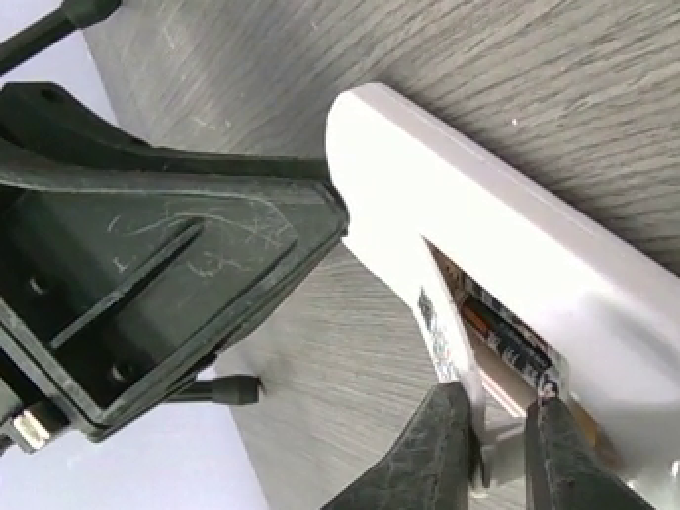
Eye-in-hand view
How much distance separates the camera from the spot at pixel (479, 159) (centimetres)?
17.8 centimetres
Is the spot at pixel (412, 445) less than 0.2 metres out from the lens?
yes
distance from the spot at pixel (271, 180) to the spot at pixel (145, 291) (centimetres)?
4.5 centimetres
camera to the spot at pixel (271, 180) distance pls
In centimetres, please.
21.4 centimetres
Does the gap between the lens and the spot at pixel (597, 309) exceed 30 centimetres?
no
